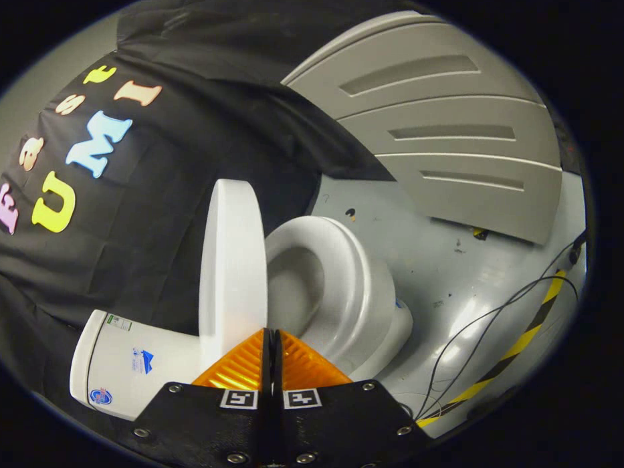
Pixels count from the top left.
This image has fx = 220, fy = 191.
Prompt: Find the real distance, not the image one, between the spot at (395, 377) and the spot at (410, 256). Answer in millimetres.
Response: Around 353 millimetres.

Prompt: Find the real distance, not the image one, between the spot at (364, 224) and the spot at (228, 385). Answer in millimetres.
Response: Around 671 millimetres.

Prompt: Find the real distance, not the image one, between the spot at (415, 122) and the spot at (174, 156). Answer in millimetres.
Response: Around 950 millimetres.

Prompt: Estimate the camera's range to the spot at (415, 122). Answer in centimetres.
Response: It's about 21.9 centimetres away.

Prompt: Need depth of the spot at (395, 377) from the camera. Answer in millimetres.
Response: 382 millimetres or so.

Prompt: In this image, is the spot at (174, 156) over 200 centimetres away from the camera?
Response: no

